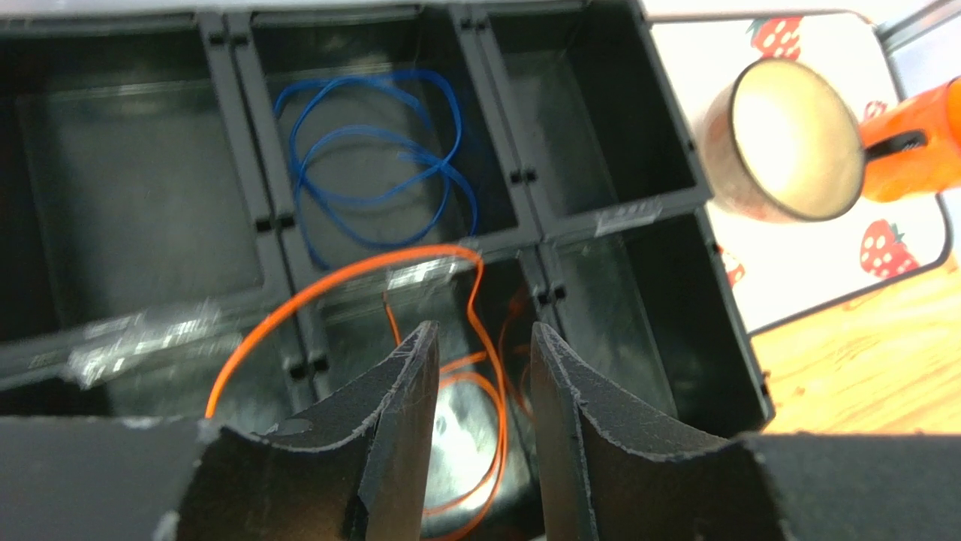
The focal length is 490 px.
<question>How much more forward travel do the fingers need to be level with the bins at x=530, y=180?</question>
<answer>Around 123 millimeters.</answer>
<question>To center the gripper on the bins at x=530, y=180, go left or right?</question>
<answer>Right.</answer>
